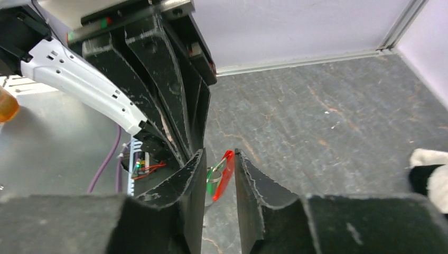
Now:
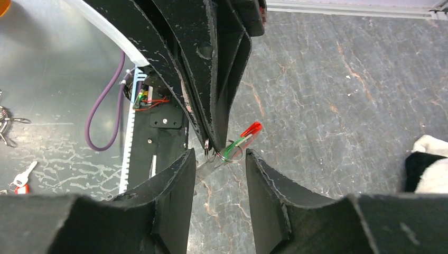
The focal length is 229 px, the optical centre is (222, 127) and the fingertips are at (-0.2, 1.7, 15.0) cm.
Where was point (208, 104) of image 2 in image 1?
[184, 130]
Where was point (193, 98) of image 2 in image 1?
[171, 127]
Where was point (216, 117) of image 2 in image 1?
[192, 142]
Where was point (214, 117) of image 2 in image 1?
[190, 141]
